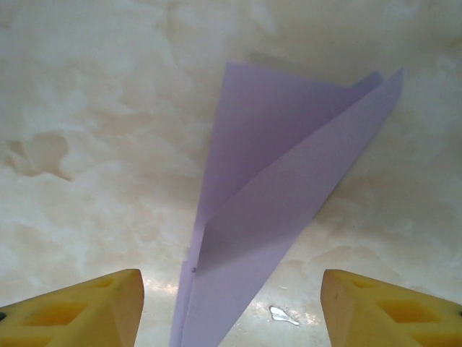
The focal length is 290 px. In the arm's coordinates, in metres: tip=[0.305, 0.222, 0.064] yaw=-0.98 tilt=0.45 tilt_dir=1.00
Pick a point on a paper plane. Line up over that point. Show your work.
Paper plane: at (278, 195)
Where the gripper would land: (251, 241)
Error right in the picture ≈ 0.013 m
Error up in the picture ≈ 0.025 m
Picture right, in the arm's axes = (cos(yaw), sin(yaw)) = (cos(-0.98), sin(-0.98)) = (0.557, -0.830)
Picture up, in the arm's axes = (-sin(yaw), cos(yaw)) = (0.830, 0.557)
Move = error right · picture right + error up · picture up = 0.013 · (0.557, -0.830) + 0.025 · (0.830, 0.557) = (0.028, 0.003) m
New position = tip + move = (0.305, 0.222) + (0.028, 0.003) = (0.333, 0.225) m
Length of the move = √(0.028² + 0.003²) = 0.028 m
Already lined up (within 0.02 m)? 0.028 ≥ 0.02, so no
